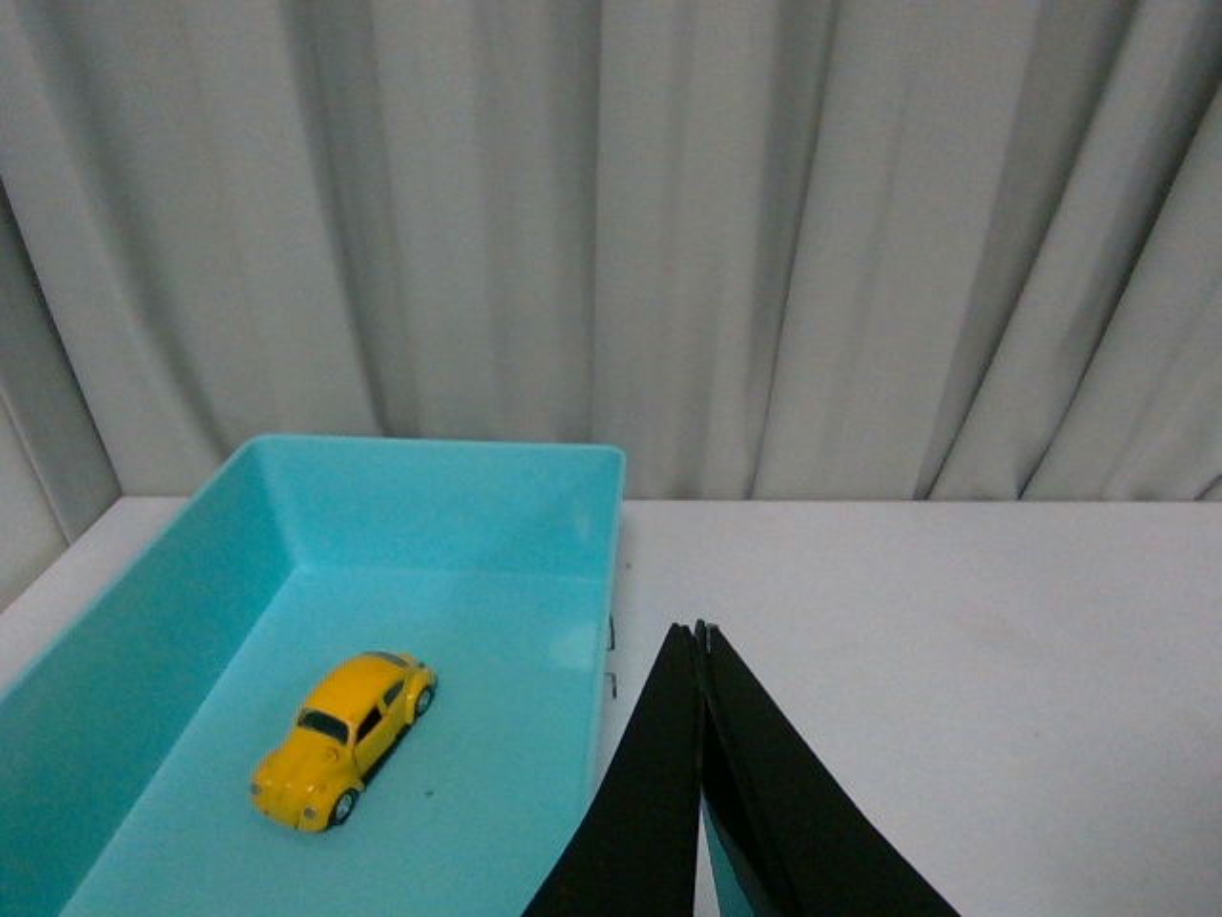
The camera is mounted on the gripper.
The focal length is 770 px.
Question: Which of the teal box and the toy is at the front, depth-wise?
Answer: The toy.

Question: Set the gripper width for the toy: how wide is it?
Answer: It's about 0.045 m across.

